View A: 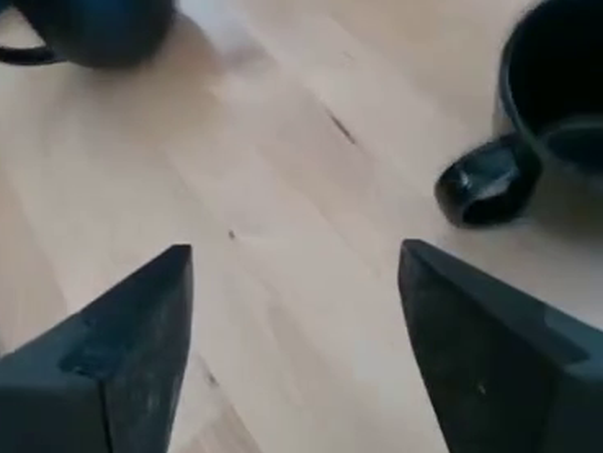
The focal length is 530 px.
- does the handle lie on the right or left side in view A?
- right
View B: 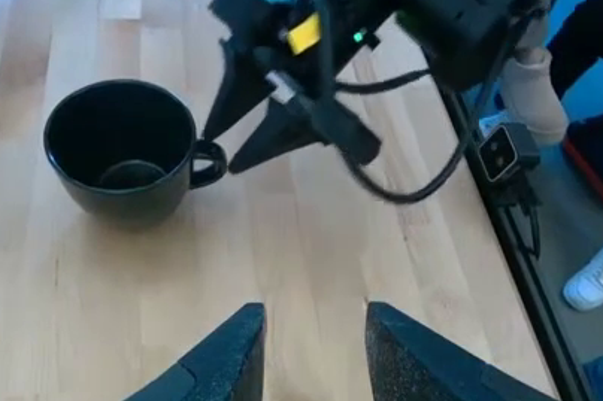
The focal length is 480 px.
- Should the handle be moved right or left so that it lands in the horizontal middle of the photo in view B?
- right
